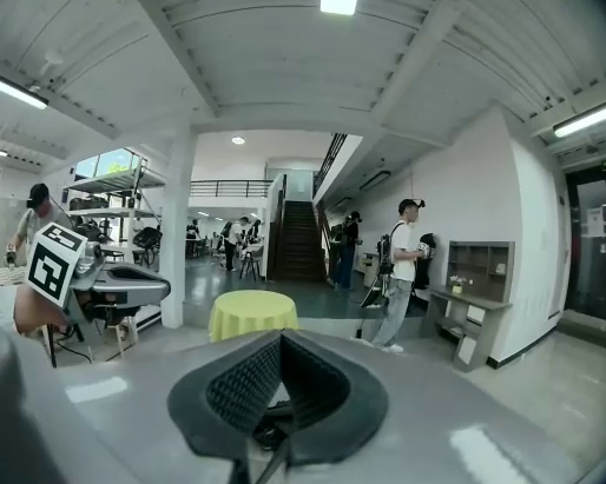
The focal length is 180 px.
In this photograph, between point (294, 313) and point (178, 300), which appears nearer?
point (294, 313)

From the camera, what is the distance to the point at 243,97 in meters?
1.694

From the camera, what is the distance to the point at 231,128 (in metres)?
1.995

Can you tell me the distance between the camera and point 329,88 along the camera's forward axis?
5.258 feet

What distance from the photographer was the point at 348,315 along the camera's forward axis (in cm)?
220.2

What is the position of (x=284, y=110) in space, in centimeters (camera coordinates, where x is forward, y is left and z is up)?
(186.7, 19.0, 161.3)

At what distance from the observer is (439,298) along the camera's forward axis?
206.3 cm

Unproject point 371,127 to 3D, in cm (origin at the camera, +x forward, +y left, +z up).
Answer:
(193.5, -87.9, 140.1)

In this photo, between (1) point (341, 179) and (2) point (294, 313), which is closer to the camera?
(2) point (294, 313)

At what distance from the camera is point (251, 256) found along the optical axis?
3.801 m

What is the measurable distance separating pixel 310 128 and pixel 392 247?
172.1 cm

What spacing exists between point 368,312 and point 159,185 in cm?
330.8

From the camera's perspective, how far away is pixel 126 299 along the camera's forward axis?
0.173 meters

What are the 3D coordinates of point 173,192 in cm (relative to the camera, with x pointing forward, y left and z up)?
(174.7, 151.9, 59.5)

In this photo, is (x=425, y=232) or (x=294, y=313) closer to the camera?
(x=294, y=313)

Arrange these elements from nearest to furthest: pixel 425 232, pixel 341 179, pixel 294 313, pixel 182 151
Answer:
1. pixel 294 313
2. pixel 182 151
3. pixel 425 232
4. pixel 341 179

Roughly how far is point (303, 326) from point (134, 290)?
2064mm

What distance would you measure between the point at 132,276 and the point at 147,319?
2200 mm

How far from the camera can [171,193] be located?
1745 millimetres

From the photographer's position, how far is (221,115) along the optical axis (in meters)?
1.820

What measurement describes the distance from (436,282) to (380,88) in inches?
103.90

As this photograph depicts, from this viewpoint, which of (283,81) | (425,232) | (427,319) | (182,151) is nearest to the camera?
(283,81)

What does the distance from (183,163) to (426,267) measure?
3614 mm
